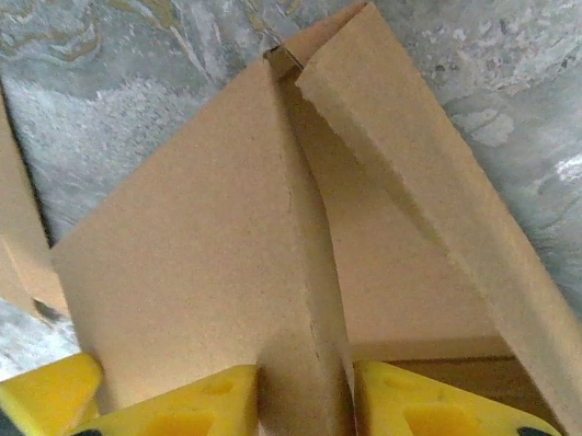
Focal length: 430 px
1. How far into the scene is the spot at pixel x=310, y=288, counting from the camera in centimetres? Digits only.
8.5
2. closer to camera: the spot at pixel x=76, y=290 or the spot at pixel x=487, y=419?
spot at pixel x=487, y=419
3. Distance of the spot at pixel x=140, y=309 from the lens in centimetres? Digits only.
14.9
